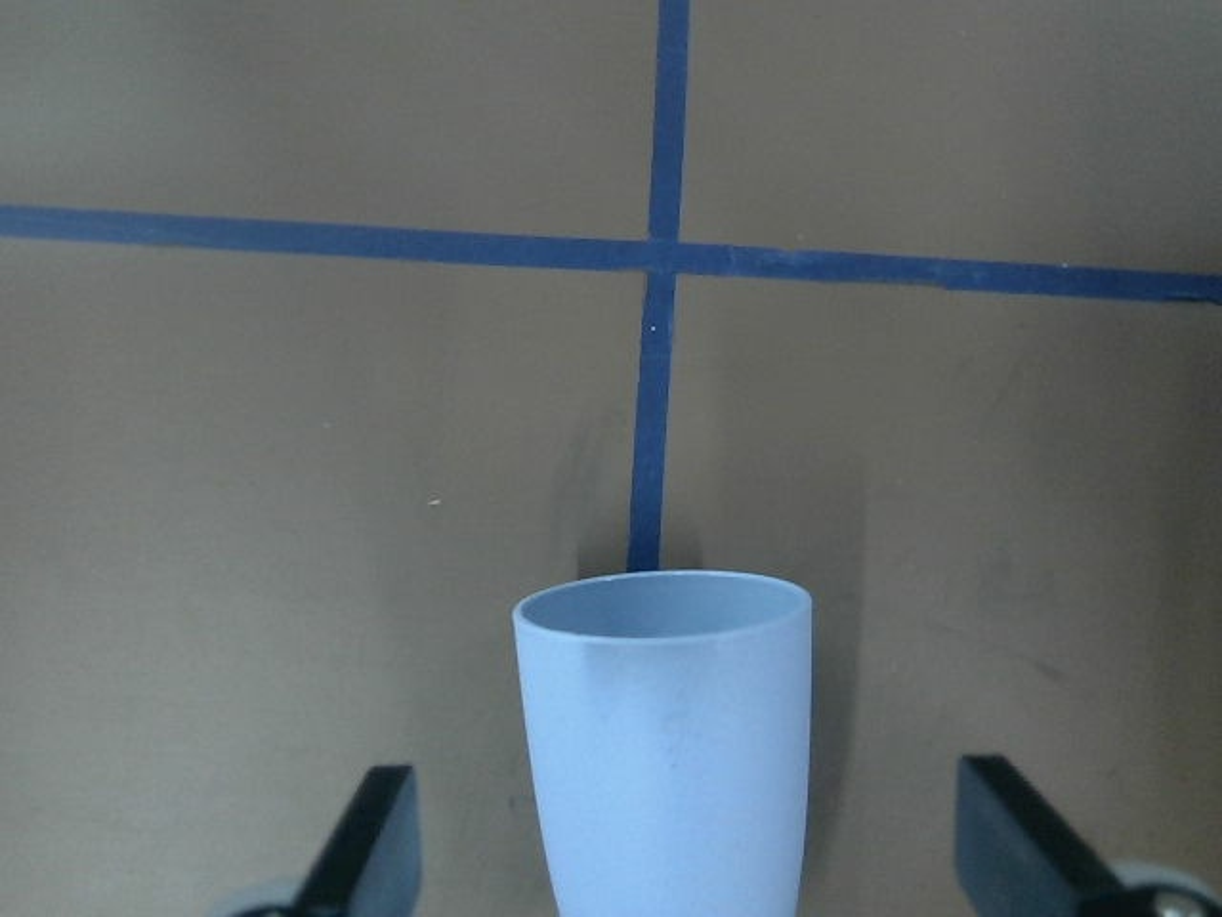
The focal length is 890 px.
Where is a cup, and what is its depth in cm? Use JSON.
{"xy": [667, 746], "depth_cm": 20.3}
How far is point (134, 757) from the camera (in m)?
0.27
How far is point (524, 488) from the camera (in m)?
0.28
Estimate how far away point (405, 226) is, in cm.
27.7
